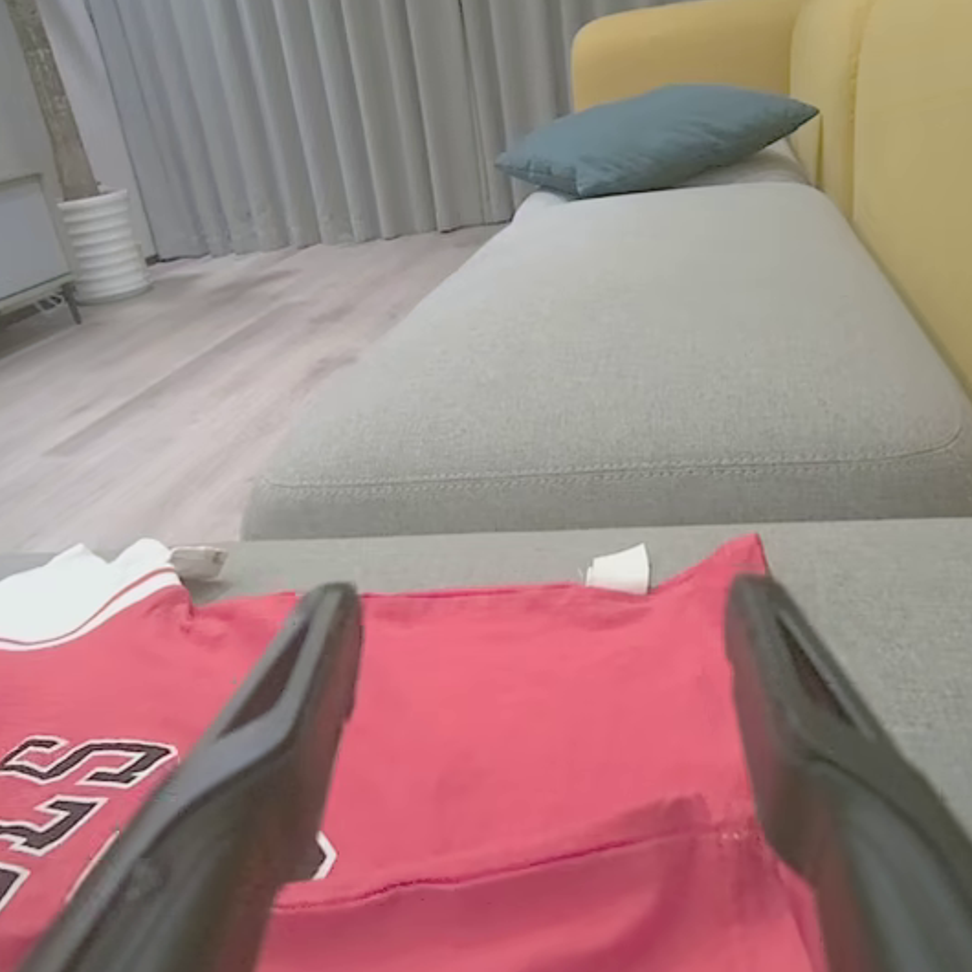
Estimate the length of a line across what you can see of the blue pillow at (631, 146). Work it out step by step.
True span ≈ 53.9 cm
Opposite edges: (517, 179), (794, 100)
Apparent span = sqrt((794 - 517)^2 + (179 - 100)^2) = 288 px
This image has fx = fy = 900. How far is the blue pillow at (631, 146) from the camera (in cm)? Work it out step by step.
Distance = focal length * true span / apparent span = 900 * 53.9 / 288 = 168.4 cm
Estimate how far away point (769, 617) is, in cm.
10.2
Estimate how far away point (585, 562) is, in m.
0.428
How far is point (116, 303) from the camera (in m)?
3.372
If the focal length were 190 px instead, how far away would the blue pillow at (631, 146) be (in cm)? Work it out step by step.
Distance = focal length * true span / apparent span = 190 * 53.9 / 288 = 35.6 cm
